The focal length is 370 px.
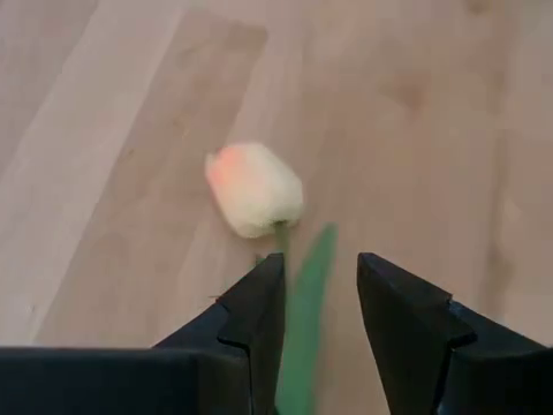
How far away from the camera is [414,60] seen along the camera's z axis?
0.218 m

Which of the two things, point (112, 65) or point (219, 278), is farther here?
point (112, 65)

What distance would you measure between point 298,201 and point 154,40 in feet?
0.411

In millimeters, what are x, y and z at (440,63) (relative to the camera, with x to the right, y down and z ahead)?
(97, -85, 218)

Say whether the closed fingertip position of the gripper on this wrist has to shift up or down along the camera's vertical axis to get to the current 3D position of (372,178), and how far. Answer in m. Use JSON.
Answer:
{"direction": "up", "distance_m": 0.035}

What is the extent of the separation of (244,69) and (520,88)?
0.533 ft

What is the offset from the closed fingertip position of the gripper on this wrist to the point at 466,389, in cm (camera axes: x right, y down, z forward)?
(1.4, 0.6, -5.7)

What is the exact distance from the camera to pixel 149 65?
0.205 m

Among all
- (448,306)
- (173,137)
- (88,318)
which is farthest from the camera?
(173,137)

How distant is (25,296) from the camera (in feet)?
0.541

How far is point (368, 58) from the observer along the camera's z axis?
0.709ft

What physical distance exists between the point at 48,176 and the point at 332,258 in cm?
14.2

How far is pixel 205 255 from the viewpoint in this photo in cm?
17.6

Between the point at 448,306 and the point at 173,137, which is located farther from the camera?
the point at 173,137

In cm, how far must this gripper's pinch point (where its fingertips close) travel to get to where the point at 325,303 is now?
6.8

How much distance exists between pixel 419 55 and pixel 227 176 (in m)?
0.141

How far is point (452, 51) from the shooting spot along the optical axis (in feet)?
0.727

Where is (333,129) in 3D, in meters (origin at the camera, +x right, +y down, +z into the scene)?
(0.031, -0.042, 0.200)

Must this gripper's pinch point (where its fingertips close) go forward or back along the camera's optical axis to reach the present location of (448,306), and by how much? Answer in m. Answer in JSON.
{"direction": "back", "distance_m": 0.038}

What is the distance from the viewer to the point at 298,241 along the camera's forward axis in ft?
0.591

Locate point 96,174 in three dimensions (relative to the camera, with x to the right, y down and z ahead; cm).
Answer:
(-8.8, -1.6, 18.4)

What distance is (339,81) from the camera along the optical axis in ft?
0.689

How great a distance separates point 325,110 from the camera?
0.668 feet

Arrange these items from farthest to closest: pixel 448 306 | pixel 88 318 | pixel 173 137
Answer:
pixel 173 137 > pixel 88 318 > pixel 448 306

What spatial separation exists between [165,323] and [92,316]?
32 mm

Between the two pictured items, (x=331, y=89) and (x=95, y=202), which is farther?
(x=331, y=89)

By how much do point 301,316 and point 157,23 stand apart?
179 millimetres
